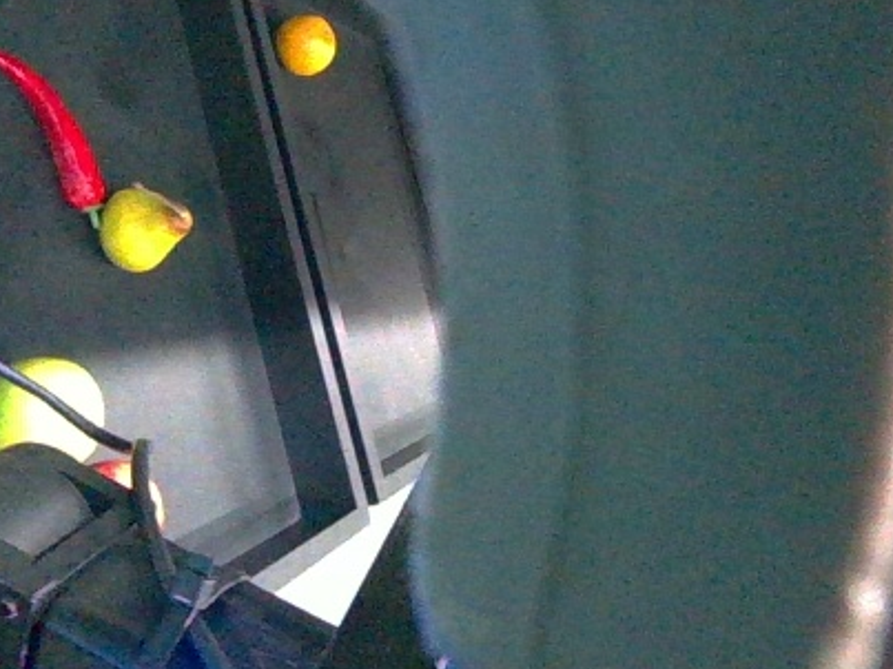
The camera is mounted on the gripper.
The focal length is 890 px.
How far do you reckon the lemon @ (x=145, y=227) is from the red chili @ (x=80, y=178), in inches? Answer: 2.5
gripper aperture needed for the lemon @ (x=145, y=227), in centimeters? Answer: 6.5
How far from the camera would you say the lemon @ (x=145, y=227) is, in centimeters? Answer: 73.1
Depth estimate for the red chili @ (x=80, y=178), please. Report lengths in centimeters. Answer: 72.0
